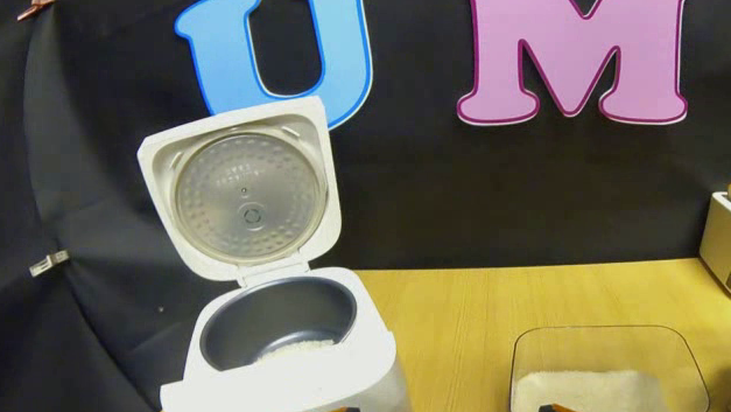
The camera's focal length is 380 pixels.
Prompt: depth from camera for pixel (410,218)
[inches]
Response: about 25.6 in

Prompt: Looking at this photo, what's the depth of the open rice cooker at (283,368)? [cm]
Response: about 28.1 cm

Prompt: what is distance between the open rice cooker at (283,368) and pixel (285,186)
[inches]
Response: about 10.8 in

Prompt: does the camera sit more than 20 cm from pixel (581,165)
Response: yes

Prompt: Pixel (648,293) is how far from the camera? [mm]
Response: about 505 mm

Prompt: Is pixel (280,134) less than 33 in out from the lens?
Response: yes

